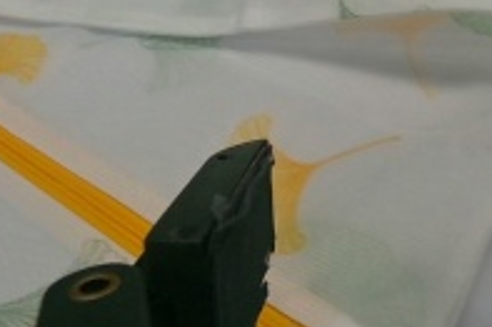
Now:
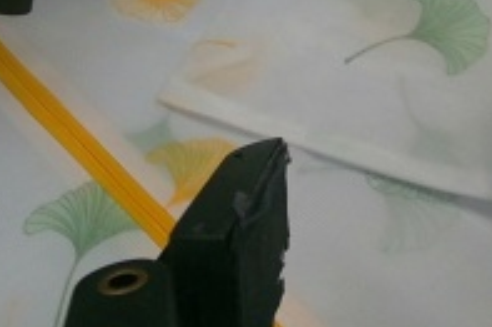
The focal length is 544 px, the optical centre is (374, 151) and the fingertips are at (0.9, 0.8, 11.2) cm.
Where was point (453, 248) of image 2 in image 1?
[208, 76]
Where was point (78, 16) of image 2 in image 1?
out of view
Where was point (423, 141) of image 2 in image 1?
[188, 2]
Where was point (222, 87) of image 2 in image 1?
out of view
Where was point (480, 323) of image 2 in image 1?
[227, 126]
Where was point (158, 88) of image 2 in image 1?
out of view
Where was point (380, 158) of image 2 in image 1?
[150, 21]
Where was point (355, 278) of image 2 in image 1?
[125, 115]
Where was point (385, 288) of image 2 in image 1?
[150, 117]
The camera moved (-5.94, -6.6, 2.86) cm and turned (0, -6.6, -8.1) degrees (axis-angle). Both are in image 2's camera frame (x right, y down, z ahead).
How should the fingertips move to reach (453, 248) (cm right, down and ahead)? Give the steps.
Same point in image 1: (208, 76)
Lens distortion: small
With the camera's turn undone = (208, 76) rotated by (0, 6.6, 8.1) degrees = (286, 60)
Shift in y = 60 − 248 = -188 px
Pixels from centre = 60 − 151 = -91 px
Depth = (focal length × move down − pixels from centre × move ahead) ÷ shift = (544 × (-6.6) − (-91) × 2.86) ÷ (-188) = (-3590.4 − (-260.26)) ÷ (-188) = -3330.14 ÷ (-188) = 17.7 cm
Right of the camera = (x − centre x) × depth ÷ focal length = (453 − 374) × 17.7 ÷ 544 = 2.6 cm
Down from the camera = (y − centre y) × depth ÷ focal length = (248 − 151) × 17.7 ÷ 544 = 3.2 cm
Offset = (right, down, depth) − fingertips = (2.6, 3.2, 17.7) − (0.9, 0.8, 11.2) = (1.7, 2.4, 6.5) cm
Between the fingers? no
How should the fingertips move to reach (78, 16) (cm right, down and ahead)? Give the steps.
Same point in image 1: out of view, so can't triangulate
Depth by eye ≈ 27.7 cm
Right of the camera = (x − centre x) × depth ÷ focal length = (78 − 374) × 27.7 ÷ 544 = -15.1 cm
Down from the camera = (y − centre y) × depth ÷ focal length = (16 − 151) × 27.7 ÷ 544 = -6.9 cm
Offset = (right, down, depth) − fingertips = (-15.1, -6.9, 27.7) − (0.9, 0.8, 11.2) = (-16.0, -7.7, 16.5) cm
Between the fingers? no
